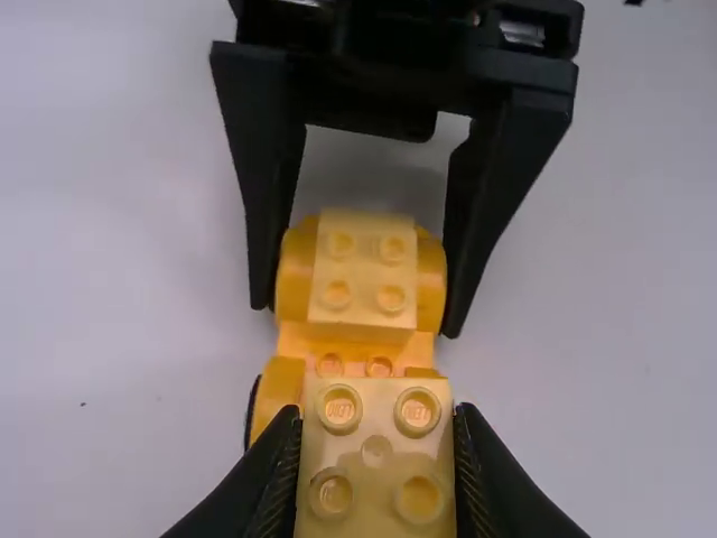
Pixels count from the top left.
**How far from the camera would you say point (241, 399) is? Round it. Say it as you would aloud.**
Six inches.

**Distance from camera: which is greater, point (537, 369) or point (388, 232)?**
Point (537, 369).

**Give an estimate of the distance between point (276, 511) and point (208, 47). Round it. Say it as you would aloud.**
Nine inches.

